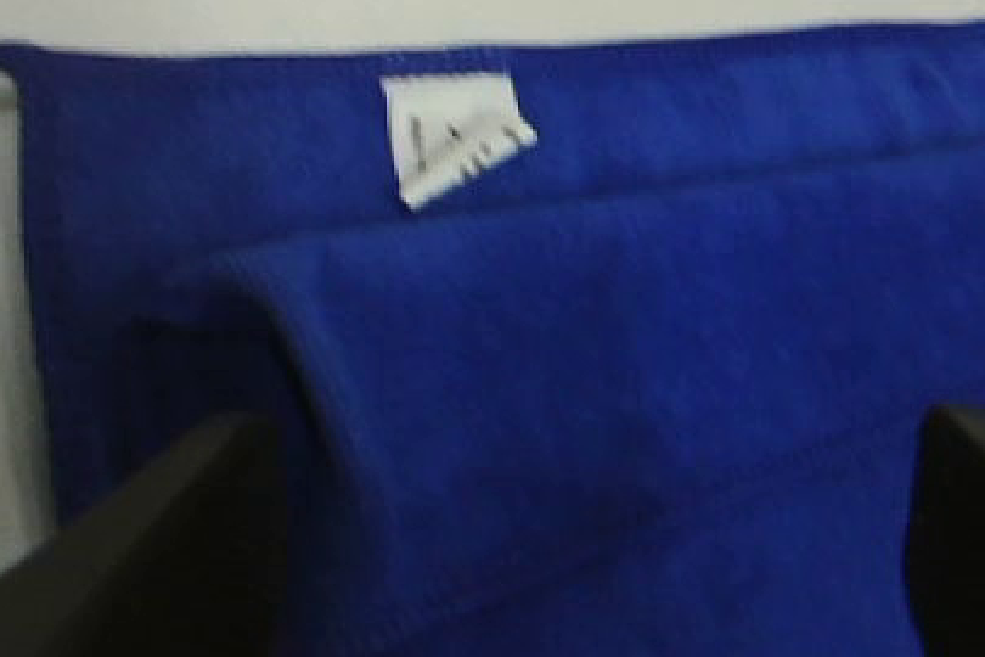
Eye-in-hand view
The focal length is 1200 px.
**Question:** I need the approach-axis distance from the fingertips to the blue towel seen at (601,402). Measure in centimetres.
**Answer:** About 7.4 centimetres

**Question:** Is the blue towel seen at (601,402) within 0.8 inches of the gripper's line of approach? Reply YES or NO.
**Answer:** NO

